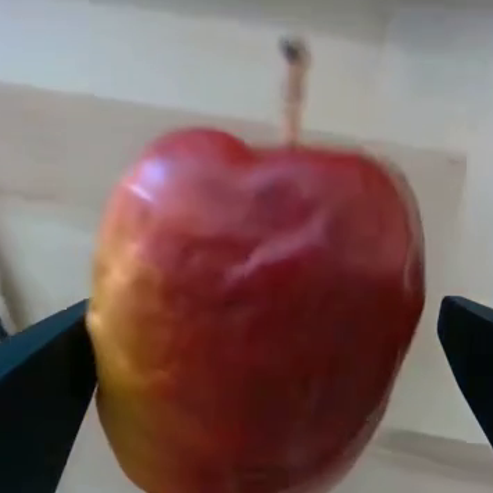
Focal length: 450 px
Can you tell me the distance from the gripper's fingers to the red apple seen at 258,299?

About 3.4 cm.

